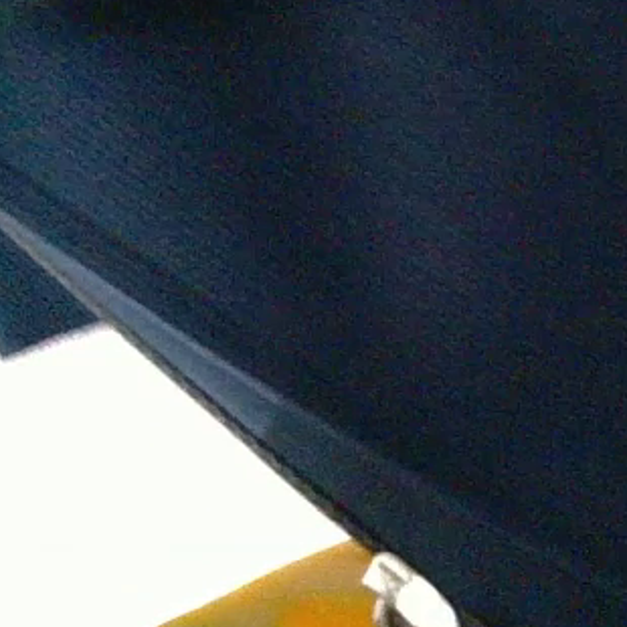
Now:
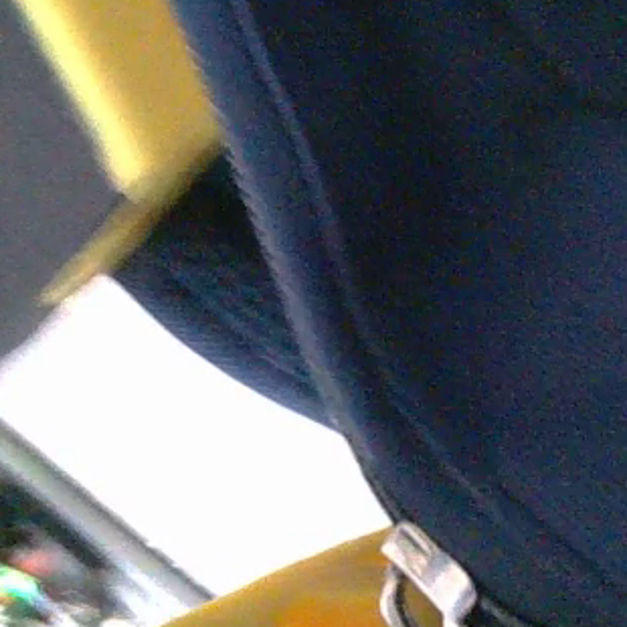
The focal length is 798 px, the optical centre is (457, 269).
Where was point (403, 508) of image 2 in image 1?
moved
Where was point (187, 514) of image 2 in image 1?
out of view
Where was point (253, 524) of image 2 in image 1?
out of view
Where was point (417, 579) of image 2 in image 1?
on the gripper
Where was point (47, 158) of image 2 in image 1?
out of view
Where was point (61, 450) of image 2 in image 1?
out of view
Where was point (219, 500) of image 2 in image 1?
out of view
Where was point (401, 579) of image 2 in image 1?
on the gripper
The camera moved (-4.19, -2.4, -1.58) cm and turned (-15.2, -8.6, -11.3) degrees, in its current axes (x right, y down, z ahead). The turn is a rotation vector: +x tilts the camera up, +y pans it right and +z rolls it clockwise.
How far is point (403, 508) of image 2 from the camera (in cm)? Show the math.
Match in image 1: it moved, so can't triangulate
Depth: about 7.5 cm
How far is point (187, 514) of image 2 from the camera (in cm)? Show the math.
Match in image 1: out of view, so can't triangulate
Depth: about 31.6 cm
